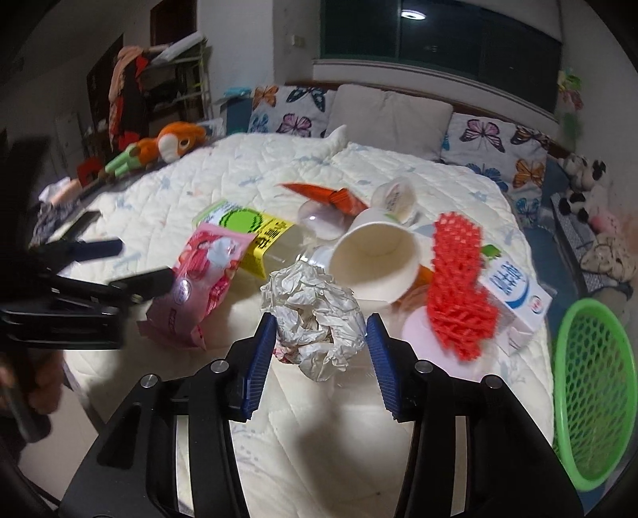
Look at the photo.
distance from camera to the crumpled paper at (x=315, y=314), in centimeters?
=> approx. 11.9 cm
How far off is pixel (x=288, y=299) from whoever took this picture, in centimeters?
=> approx. 11.9 cm
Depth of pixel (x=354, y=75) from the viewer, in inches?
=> approx. 61.6 in
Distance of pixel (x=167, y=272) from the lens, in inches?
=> approx. 5.4 in
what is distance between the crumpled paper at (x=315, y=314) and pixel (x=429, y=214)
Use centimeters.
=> approx. 27.6 cm
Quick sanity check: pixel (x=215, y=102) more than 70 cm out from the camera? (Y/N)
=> Y
